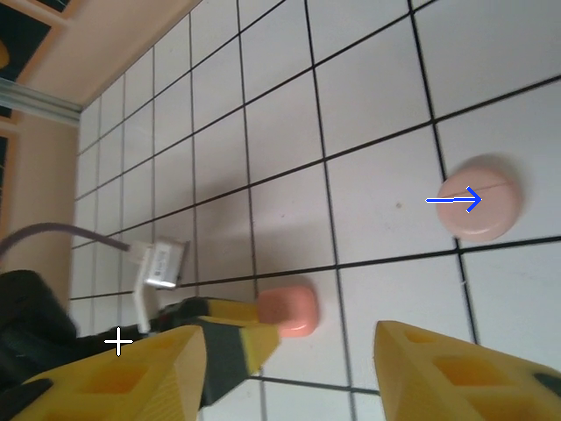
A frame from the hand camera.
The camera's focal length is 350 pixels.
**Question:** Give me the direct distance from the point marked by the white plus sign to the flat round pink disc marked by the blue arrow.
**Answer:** 27.5 cm

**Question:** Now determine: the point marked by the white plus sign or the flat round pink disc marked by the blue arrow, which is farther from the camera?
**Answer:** the point marked by the white plus sign

